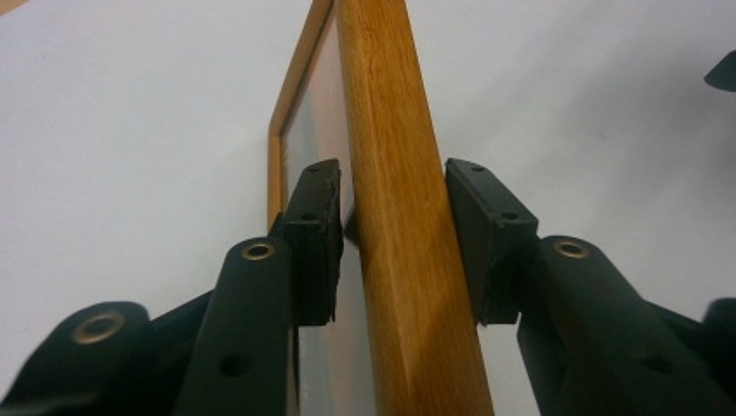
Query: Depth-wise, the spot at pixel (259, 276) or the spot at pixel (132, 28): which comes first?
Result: spot at pixel (259, 276)
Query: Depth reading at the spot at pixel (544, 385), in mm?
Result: 71
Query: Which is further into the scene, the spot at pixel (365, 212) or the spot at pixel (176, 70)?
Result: spot at pixel (176, 70)
